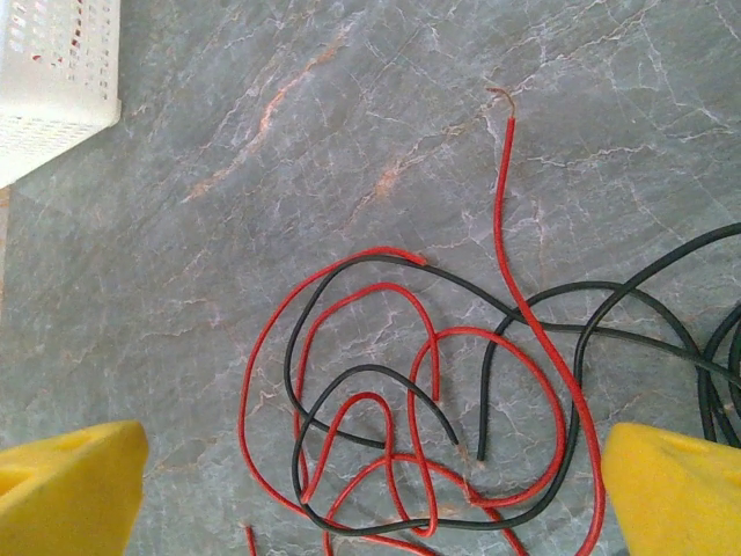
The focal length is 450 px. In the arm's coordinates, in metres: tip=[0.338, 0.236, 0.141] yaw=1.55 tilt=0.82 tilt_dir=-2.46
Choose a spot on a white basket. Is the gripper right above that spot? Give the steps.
White basket: pixel (58, 43)
Where the gripper would land: (539, 389)
Error right in the image ≈ -0.336 m
Error up in the image ≈ 0.253 m
Image right, in the arm's axes = (cos(yaw), sin(yaw)) = (cos(1.55), sin(1.55)) = (0.021, 1.000)
Image up, in the arm's axes = (-sin(yaw), cos(yaw)) = (-1.000, 0.021)
Move = error right · image right + error up · image up = -0.336 · (0.021, 1.000) + 0.253 · (-1.000, 0.021) = (-0.260, -0.331) m
New position = tip + move = (0.338, 0.236) + (-0.260, -0.331) = (0.078, -0.095) m
Length of the move = √((-0.260)² + (-0.331)²) = 0.421 m
Lined up (within 0.02 m)? 0.421 ≥ 0.02, so no
